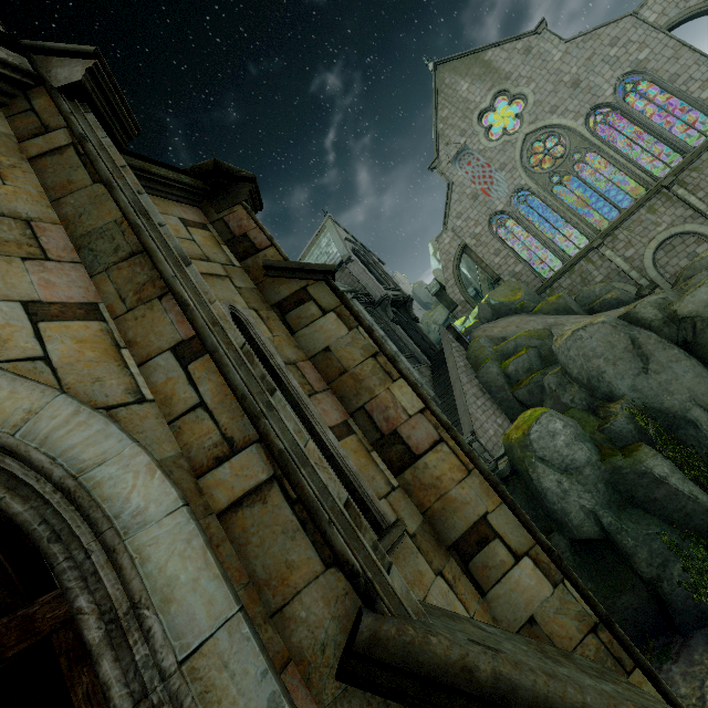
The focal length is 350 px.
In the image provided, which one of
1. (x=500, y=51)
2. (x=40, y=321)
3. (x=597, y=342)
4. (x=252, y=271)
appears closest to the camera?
(x=40, y=321)

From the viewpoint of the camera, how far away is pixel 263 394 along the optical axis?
8.39 ft

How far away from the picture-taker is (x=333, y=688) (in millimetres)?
1831

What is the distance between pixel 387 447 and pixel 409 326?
24252 millimetres

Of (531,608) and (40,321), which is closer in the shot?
(40,321)

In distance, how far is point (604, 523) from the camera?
10.9 meters

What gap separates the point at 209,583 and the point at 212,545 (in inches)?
8.3

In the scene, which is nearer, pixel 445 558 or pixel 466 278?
pixel 445 558

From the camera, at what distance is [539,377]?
18141 millimetres

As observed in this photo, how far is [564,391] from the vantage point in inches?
567

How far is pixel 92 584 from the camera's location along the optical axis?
1.58 m

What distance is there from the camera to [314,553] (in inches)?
81.4

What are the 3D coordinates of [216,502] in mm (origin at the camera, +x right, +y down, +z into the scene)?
(-838, 905, 2154)

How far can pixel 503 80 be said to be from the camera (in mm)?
27484

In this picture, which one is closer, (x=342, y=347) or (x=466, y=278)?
(x=342, y=347)

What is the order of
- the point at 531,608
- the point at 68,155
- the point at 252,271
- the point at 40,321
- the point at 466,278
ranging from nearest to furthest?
1. the point at 40,321
2. the point at 68,155
3. the point at 531,608
4. the point at 252,271
5. the point at 466,278

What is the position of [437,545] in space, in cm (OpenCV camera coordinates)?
(88, 203, 375)

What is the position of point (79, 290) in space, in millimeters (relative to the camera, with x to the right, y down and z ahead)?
(-2026, -469, 2609)

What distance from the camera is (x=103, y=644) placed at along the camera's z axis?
4.78ft

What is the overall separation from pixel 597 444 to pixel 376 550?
1331 cm

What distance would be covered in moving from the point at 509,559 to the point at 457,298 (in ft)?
95.2

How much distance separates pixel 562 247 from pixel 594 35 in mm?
42886

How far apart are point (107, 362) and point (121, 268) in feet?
2.85
